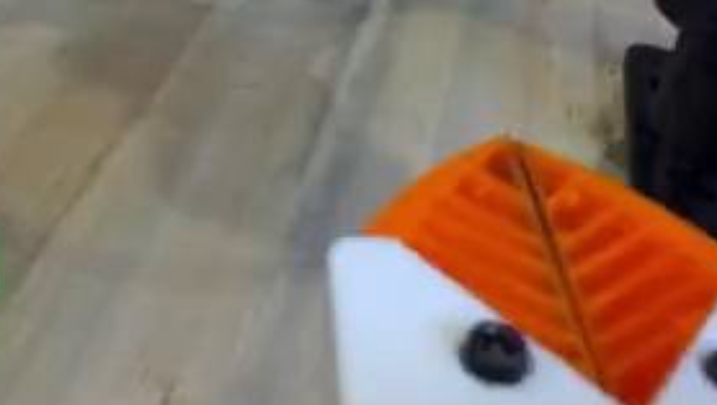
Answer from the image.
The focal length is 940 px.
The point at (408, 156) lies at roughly 47 cm from the camera.
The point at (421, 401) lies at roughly 11 cm from the camera.
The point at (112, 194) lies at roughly 42 cm from the camera.
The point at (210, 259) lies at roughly 40 cm from the camera.
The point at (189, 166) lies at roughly 44 cm from the camera.
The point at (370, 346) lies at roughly 11 cm from the camera.
